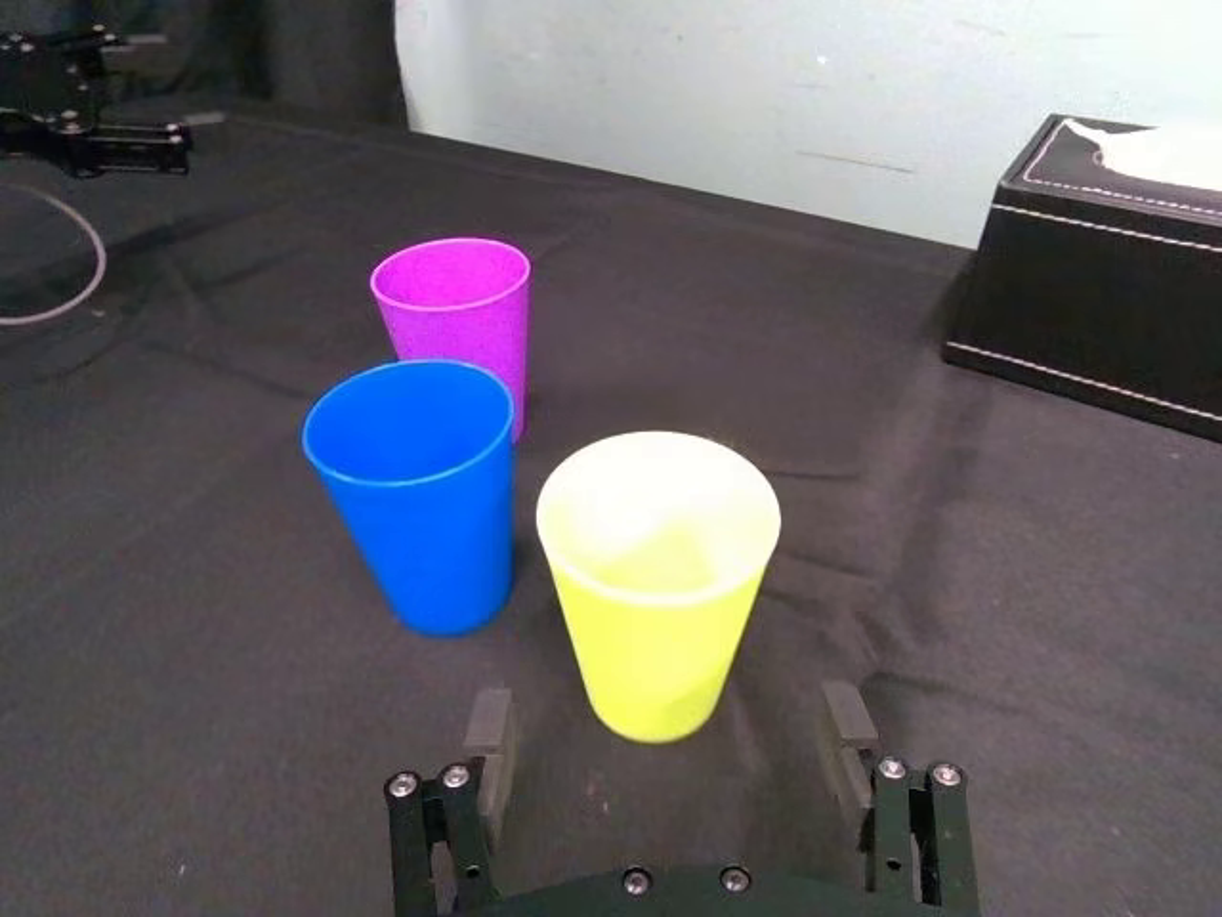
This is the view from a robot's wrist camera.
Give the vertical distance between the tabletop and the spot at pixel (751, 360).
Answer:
about 0.00 m
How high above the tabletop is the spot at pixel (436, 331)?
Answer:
about 0.07 m
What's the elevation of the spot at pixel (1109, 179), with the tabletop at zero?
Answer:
about 0.10 m
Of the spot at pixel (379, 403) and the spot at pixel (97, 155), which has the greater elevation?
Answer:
the spot at pixel (97, 155)
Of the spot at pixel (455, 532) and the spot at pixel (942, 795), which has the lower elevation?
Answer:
the spot at pixel (455, 532)
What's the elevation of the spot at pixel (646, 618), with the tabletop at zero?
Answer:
about 0.08 m
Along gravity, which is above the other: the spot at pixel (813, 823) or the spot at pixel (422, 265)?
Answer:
the spot at pixel (422, 265)
